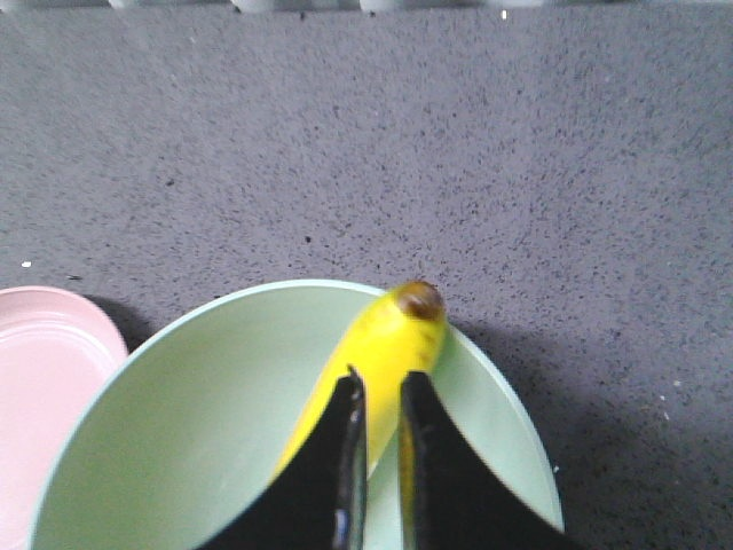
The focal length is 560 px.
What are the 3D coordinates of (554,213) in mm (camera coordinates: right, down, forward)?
(114, -31, 350)

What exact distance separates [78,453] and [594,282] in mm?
272

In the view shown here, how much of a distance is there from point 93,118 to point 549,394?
0.429 m

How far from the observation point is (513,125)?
39.3cm

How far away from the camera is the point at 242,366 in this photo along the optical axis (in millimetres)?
269

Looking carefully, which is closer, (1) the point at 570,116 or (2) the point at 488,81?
(1) the point at 570,116

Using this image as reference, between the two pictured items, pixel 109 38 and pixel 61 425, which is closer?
pixel 61 425

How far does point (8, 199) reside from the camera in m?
0.453

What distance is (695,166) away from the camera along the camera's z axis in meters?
0.347

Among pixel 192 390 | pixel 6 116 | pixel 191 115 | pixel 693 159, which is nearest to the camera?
pixel 192 390

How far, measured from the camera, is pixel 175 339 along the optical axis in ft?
0.810

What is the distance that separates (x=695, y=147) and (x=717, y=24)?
118 mm

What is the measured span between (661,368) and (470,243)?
0.409 ft

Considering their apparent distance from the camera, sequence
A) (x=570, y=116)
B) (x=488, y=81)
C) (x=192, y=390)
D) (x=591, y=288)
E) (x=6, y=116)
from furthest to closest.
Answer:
(x=6, y=116), (x=488, y=81), (x=570, y=116), (x=591, y=288), (x=192, y=390)

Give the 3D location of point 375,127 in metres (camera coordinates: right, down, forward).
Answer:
(0.003, -0.101, 0.417)

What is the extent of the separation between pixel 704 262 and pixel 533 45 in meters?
0.211

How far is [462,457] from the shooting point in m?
0.081

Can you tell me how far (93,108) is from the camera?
0.493 metres

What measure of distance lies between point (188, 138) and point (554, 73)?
0.934 ft

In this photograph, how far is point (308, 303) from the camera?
0.808 feet

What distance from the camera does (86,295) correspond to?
38.7cm

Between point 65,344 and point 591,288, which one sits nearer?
point 591,288

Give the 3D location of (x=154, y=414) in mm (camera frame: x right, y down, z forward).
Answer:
(-99, 69, 259)
